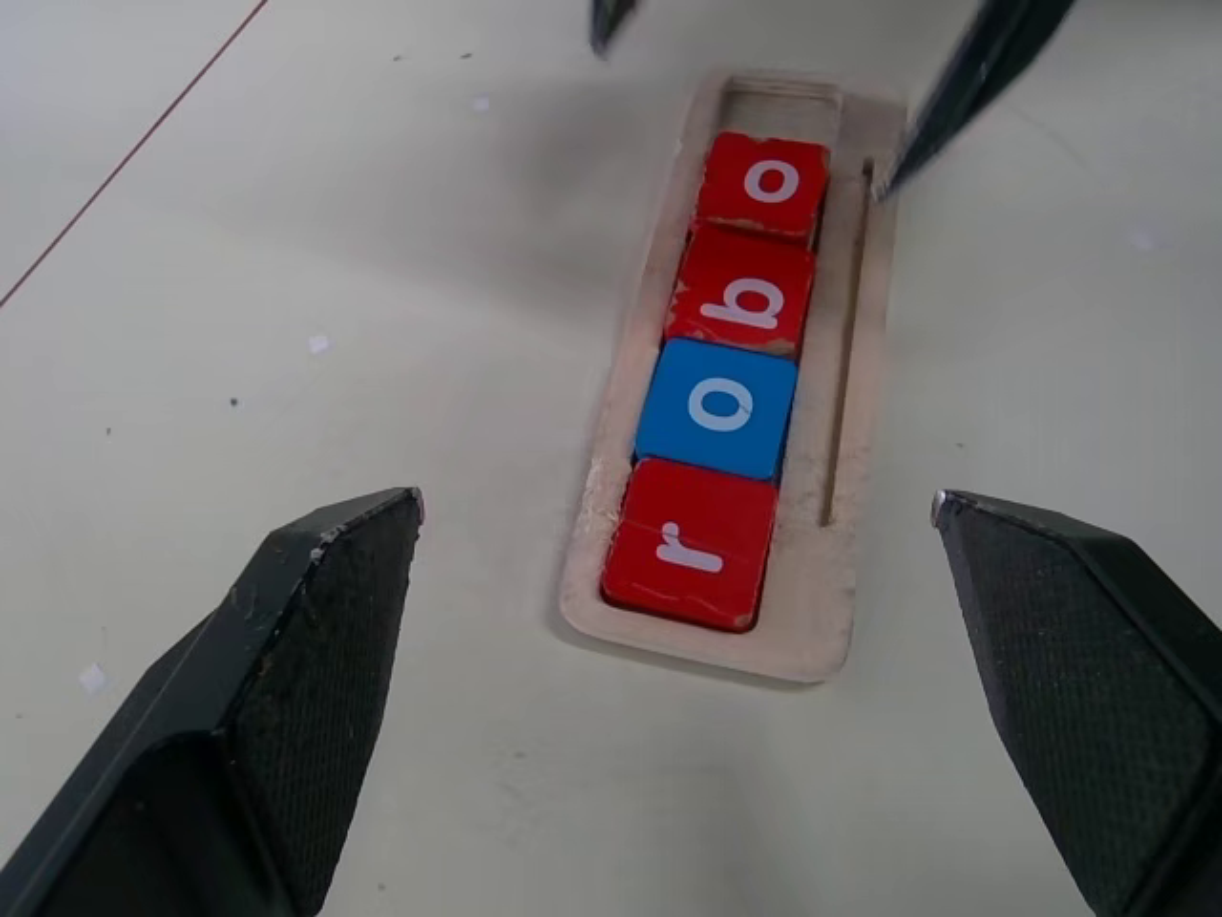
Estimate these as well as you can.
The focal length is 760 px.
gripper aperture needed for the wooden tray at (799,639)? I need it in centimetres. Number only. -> 6.0
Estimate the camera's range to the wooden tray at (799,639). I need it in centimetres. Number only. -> 14.7
